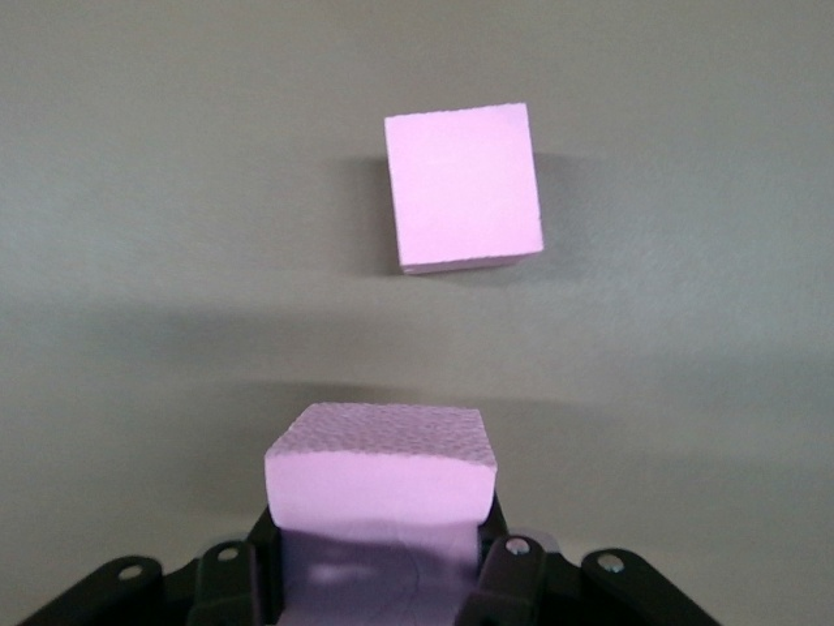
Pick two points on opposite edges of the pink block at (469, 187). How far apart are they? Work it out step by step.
Physical size ≈ 6.0 cm
Opposite edges: (394, 196), (535, 180)
Size in pixels = √((535 − 394)² + (196 − 180)²) = 142 px
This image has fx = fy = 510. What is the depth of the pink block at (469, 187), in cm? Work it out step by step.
Depth = focal length × physical size / size in pixels = 510 × 6.0 / 142 = 21.5 cm
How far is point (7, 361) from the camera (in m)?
0.272
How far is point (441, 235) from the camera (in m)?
0.212
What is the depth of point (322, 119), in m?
0.267
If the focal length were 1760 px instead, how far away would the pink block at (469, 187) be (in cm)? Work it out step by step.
Depth = focal length × physical size / size in pixels = 1760 × 6.0 / 142 = 74.4 cm
